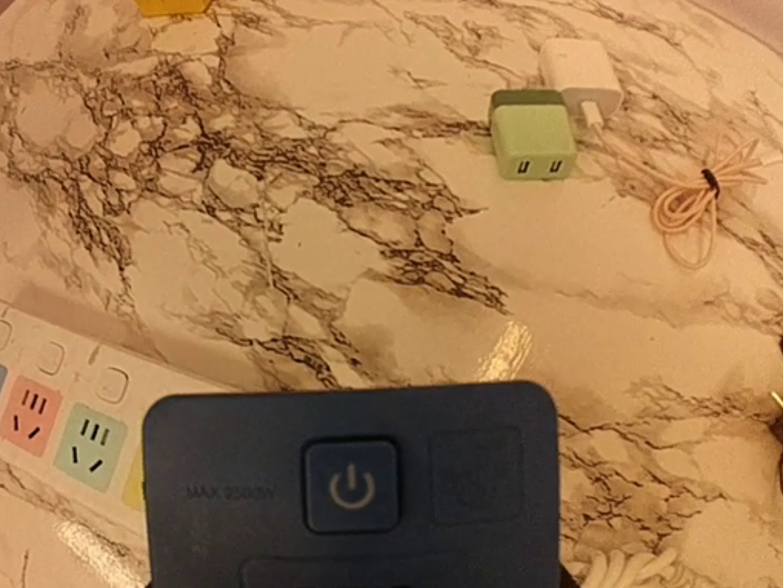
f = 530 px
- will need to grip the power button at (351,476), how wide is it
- 0.012m
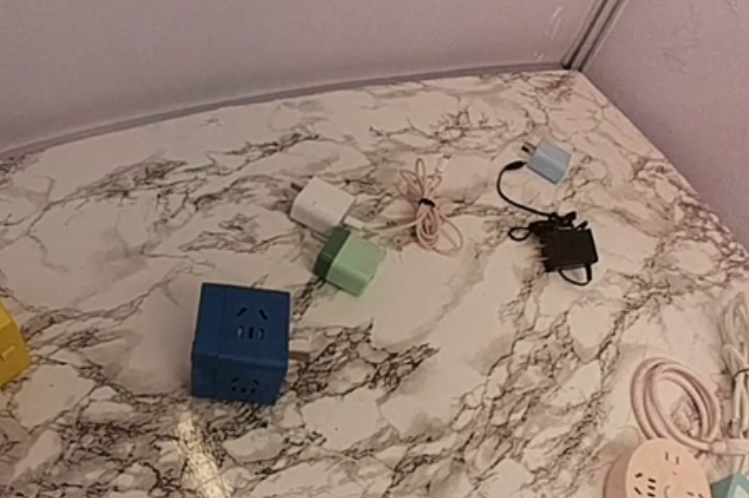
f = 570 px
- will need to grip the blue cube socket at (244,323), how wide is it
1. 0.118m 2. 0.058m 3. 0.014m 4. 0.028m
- 2. 0.058m
